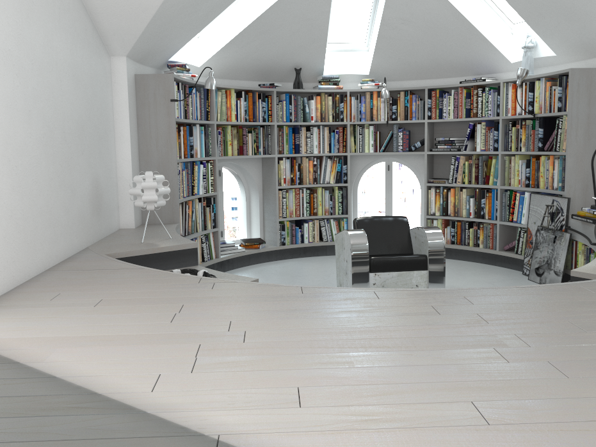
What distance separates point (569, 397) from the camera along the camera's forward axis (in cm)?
159

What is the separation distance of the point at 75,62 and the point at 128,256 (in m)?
1.39

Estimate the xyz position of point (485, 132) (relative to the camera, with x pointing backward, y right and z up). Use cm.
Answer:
(-642, 212, 103)

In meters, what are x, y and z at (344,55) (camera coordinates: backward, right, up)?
(-7.02, 0.58, 2.10)

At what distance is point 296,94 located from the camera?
23.2 ft

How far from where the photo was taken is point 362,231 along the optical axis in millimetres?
4852

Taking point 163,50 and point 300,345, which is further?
point 163,50

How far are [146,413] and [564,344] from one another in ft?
4.66

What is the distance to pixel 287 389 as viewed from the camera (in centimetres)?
167

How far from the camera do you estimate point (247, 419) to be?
1496 mm

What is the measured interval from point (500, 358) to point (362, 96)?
17.8ft

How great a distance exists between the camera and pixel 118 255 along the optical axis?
3.86 m

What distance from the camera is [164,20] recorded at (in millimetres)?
4517

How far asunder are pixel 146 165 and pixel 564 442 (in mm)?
4435

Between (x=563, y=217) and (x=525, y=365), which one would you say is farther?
(x=563, y=217)

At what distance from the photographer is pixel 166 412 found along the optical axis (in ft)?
5.05

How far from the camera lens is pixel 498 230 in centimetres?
633

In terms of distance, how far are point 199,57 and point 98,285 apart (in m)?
3.76

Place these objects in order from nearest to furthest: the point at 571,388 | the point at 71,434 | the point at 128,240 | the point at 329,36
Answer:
the point at 71,434, the point at 571,388, the point at 128,240, the point at 329,36

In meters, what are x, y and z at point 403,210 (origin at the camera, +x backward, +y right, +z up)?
(-32.22, 5.99, 0.73)

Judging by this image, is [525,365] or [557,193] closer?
[525,365]

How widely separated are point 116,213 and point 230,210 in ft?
75.2

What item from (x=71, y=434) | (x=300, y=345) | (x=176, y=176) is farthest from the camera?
(x=176, y=176)
